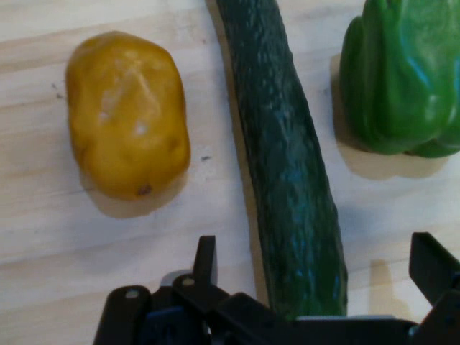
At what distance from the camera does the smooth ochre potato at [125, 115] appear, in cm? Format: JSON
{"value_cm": 20}

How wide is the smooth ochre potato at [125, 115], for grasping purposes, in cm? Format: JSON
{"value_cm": 5}

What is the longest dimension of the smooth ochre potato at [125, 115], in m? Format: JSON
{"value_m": 0.09}

